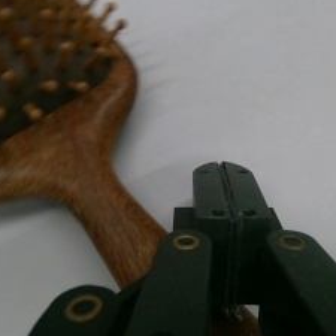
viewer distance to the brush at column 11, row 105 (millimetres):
90
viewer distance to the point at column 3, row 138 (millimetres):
90
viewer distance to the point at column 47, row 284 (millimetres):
101
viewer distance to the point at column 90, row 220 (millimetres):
84
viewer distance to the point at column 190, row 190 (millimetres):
116
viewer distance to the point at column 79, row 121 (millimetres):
93
